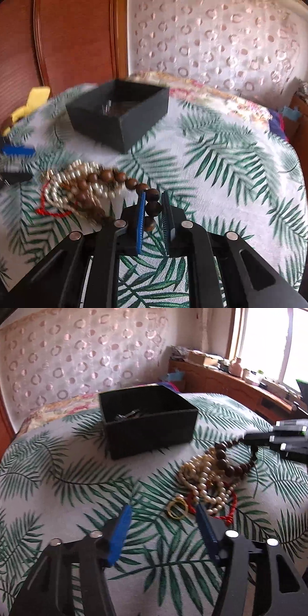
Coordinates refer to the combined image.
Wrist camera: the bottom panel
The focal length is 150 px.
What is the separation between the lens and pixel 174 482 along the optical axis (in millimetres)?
172

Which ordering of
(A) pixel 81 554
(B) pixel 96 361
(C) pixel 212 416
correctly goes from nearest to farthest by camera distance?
(A) pixel 81 554, (C) pixel 212 416, (B) pixel 96 361

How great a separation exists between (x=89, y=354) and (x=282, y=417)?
2230 mm

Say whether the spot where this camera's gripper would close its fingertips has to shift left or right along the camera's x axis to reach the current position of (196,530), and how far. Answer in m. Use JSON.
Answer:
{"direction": "right", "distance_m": 0.033}

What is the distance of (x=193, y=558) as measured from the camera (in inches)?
4.32

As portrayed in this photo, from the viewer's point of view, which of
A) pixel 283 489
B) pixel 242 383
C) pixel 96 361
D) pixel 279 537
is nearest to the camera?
pixel 279 537

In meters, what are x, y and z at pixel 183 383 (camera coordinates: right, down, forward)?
(0.387, -1.082, 1.756)

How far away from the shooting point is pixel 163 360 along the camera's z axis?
183.8cm

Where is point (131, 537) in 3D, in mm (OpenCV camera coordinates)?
(-22, 71, 125)

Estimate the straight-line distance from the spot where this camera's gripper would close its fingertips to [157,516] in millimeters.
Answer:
20

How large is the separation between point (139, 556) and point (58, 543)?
3.06 inches

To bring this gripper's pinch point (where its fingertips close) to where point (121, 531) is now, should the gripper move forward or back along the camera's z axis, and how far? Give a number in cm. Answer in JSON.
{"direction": "back", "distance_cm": 4.7}

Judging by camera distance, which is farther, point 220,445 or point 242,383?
point 242,383

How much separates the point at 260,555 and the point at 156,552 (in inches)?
3.59

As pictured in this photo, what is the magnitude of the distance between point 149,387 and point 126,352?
192.5cm

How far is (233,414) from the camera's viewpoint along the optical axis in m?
0.331

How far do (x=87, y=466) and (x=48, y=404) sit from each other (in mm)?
1364

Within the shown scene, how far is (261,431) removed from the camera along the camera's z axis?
17.0 centimetres

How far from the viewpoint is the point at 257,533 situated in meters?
0.120

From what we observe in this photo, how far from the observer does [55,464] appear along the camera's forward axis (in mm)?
189

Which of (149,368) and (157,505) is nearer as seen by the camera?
(157,505)

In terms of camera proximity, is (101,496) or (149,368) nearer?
(101,496)

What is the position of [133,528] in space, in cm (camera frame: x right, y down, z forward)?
(-2.1, 6.4, 13.2)

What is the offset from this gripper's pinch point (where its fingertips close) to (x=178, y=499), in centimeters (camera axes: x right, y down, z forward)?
(1.7, -0.1, 2.3)

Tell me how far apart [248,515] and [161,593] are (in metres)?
0.129

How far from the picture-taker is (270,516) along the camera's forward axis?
13.3 cm

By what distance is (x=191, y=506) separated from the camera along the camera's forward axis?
0.484ft
